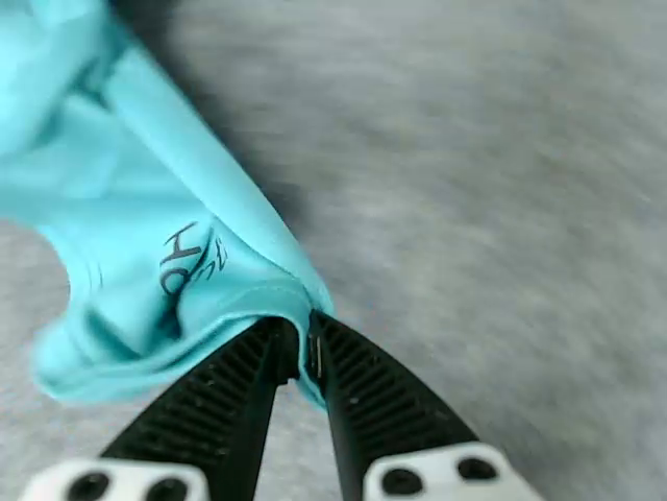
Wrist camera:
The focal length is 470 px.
which one is more distant pixel (376, 293) or pixel (134, 448)
Answer: The more distant is pixel (376, 293).
Estimate how far from the lens pixel (504, 117) is. [m]
Answer: Close to 0.227 m.
Work out how far pixel (536, 279) is from the camera's viewpoint. [m]
Answer: Maybe 0.234 m.
Pixel (539, 86) is how far from the camera in m?
Answer: I'd say 0.225 m.
Can you tell me whether pixel (344, 384) or pixel (528, 98) is closer to the camera?
Answer: Pixel (344, 384) sits closer.
Measure how far pixel (134, 448) and pixel (539, 86) are from each other. [m]
Answer: About 0.225 m.
Quick check: how far is pixel (536, 279) from pixel (528, 98) in m?
Answer: Estimated: 0.087 m.
